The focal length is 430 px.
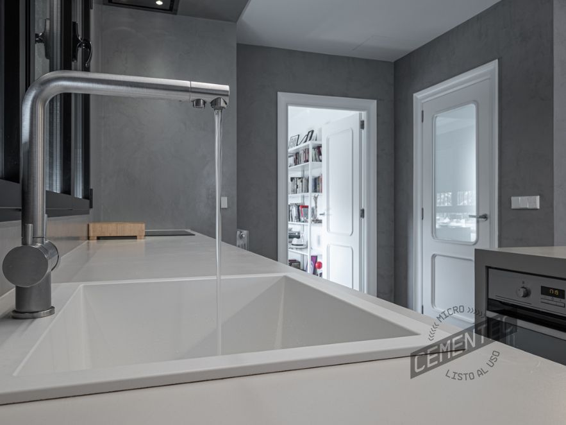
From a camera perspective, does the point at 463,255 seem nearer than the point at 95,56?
No

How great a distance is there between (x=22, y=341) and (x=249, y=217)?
315cm

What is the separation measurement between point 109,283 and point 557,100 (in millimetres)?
2674

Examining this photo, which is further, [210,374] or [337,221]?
[337,221]

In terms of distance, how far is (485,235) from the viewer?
3.03 m

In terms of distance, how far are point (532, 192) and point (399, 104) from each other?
1.63m

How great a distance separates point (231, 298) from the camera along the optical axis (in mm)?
890

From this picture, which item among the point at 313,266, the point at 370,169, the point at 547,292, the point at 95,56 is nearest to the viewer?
the point at 547,292

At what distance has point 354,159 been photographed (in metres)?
4.12

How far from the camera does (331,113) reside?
5375 mm

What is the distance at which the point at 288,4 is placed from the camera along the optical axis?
294cm

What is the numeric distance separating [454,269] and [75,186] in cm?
270

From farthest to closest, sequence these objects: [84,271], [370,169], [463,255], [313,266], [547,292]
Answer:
[313,266]
[370,169]
[463,255]
[547,292]
[84,271]

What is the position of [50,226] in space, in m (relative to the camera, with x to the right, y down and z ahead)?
(-0.60, 0.04, 1.12)

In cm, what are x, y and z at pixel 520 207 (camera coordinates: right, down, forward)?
(149, -3, 272)

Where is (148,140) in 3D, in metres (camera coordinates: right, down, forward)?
(-0.93, -0.49, 2.99)

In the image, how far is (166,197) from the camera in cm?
301

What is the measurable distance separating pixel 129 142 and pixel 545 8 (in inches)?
107

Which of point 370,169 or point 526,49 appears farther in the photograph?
point 370,169

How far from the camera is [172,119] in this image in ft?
9.94

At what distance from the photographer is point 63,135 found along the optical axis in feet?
5.48

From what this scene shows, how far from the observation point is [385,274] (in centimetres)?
401

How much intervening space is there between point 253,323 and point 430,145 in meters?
3.05
